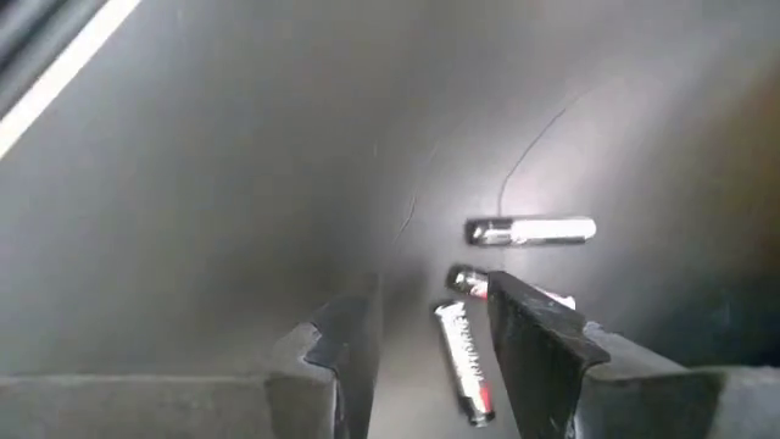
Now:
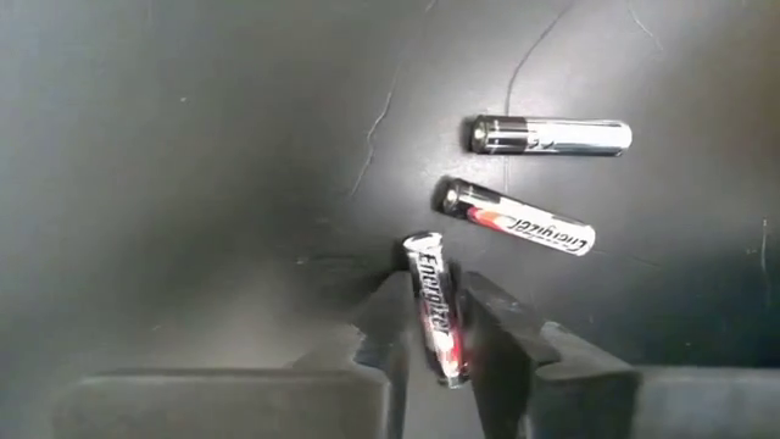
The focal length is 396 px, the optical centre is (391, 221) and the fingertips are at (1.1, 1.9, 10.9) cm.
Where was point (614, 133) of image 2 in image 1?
[582, 225]
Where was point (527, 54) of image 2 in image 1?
[511, 172]
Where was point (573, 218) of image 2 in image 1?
[555, 292]
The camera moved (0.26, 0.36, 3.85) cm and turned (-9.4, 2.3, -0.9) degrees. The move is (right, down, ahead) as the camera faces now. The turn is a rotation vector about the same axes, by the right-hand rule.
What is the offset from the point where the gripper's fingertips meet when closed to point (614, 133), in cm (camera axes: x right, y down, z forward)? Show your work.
Same point in image 1: (582, 225)
Lens distortion: small
Corrected for the turn = (582, 225) rotated by (9.4, -2.3, 0.9) degrees = (565, 163)
Disparity in x = 565 − 614 = -49 px
Pixels from centre = 565 − 391 = 174 px
Depth = (focal length × move right − pixels from centre × move ahead) ÷ disparity = (396 × 0.26 − 174 × 3.85) ÷ (-49) = (102.96 − 669.9) ÷ (-49) = -566.94 ÷ (-49) = 11.6 cm
Right of the camera = (x − centre x) × depth ÷ focal length = (614 − 391) × 11.6 ÷ 396 = 6.5 cm
Down from the camera = (y − centre y) × depth ÷ focal length = (133 − 221) × 11.6 ÷ 396 = -2.6 cm
From the fingertips = (right, down, depth) − fingertips = (6.5, -2.6, 11.6) − (1.1, 1.9, 10.9) = (5.4, -4.5, 0.7) cm
If I closed now, would that point be between the fingertips? no
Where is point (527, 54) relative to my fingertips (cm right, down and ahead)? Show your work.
Same point in image 1: (511, 172)
Lens distortion: small
Corrected for the turn = (511, 172) rotated by (9.4, -2.3, 0.9) degrees = (499, 107)
Disparity in y = 107 − 54 = 53 px
Pixels from centre = 107 − 221 = -114 px
Depth = (focal length × move down − pixels from centre × move ahead) ÷ disparity = (396 × 0.36 − (-114) × 3.85) ÷ 53 = (142.56 − (-438.9)) ÷ 53 = 581.46 ÷ 53 = 11.0 cm
Right of the camera = (x − centre x) × depth ÷ focal length = (527 − 391) × 11.0 ÷ 396 = 3.8 cm
Down from the camera = (y − centre y) × depth ÷ focal length = (54 − 221) × 11.0 ÷ 396 = -4.6 cm
From the fingertips = (right, down, depth) − fingertips = (3.8, -4.6, 11.0) − (1.1, 1.9, 10.9) = (2.7, -6.5, 0.1) cm
If I closed now, would that point be between the fingertips? no
